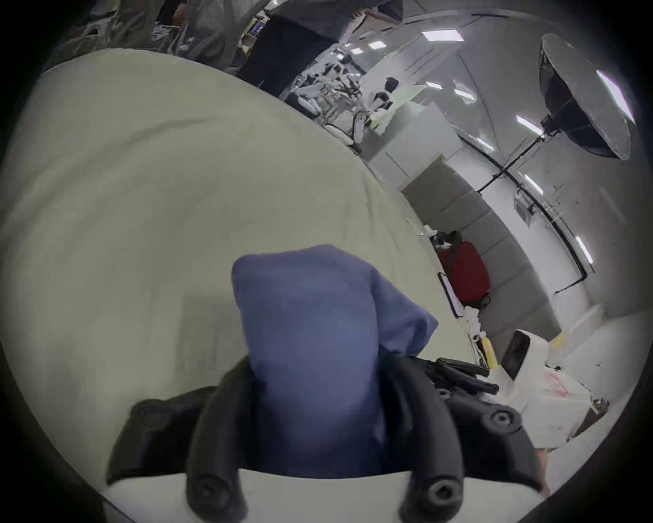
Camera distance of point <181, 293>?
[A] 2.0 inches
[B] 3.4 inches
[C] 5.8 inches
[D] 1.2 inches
B
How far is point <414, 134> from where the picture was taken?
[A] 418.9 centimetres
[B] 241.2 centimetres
B
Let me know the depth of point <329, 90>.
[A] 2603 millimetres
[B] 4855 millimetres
A
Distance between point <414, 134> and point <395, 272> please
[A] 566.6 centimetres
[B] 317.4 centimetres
B
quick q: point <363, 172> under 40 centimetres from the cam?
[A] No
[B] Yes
A
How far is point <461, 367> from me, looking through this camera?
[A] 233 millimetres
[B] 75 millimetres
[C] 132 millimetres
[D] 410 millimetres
C
